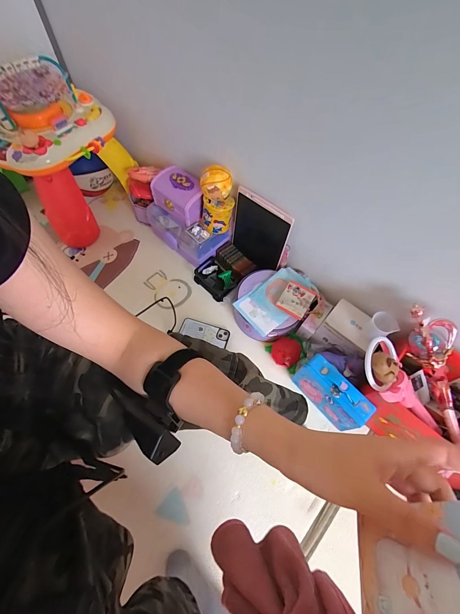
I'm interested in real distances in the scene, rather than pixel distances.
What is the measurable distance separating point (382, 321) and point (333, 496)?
1.752 ft

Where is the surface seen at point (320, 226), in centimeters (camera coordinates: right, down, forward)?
(20.6, -18.3, 62.0)

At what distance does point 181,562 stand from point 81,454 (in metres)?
0.372

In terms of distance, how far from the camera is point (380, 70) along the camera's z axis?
0.663ft

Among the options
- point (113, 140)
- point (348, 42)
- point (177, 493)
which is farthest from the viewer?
point (113, 140)

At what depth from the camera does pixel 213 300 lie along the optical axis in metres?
0.913

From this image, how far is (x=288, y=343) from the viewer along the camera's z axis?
795mm

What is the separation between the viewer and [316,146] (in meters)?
0.396

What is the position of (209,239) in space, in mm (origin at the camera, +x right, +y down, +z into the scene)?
(-67, -218, 881)

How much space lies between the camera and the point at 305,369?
677mm

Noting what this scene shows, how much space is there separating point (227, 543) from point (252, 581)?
0.136 ft

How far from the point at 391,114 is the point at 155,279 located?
2.623 feet

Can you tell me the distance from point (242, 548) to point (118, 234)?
1035mm

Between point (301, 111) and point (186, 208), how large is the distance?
56.1 centimetres

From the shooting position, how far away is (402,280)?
617 mm

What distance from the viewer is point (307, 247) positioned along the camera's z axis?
719 millimetres

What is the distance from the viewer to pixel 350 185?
1.479 ft

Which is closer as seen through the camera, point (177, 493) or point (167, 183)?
point (177, 493)

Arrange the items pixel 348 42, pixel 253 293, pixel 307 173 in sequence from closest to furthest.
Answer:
pixel 348 42 → pixel 307 173 → pixel 253 293

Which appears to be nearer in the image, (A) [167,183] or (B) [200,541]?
(B) [200,541]

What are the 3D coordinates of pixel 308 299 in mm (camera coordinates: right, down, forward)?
(228, -21, 791)

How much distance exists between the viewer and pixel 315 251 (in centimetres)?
70.6

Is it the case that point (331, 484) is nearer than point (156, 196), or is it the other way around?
point (331, 484)
